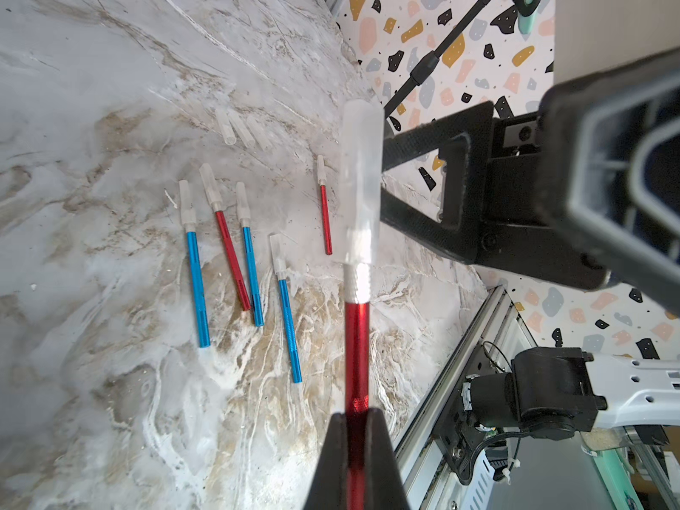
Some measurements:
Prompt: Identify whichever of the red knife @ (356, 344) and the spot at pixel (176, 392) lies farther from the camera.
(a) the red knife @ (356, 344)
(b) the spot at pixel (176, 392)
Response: (b) the spot at pixel (176, 392)

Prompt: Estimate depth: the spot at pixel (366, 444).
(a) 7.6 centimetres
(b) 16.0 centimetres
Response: (a) 7.6 centimetres

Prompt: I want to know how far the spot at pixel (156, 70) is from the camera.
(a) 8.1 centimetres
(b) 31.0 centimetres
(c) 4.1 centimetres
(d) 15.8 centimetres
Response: (b) 31.0 centimetres

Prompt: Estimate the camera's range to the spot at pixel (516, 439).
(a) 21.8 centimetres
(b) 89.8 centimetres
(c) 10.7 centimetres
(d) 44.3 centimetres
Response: (d) 44.3 centimetres

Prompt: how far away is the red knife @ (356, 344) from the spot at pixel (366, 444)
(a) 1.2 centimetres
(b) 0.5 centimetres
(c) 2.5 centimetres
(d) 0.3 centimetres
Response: (c) 2.5 centimetres

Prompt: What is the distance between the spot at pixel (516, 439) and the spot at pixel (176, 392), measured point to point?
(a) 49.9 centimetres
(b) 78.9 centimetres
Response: (a) 49.9 centimetres

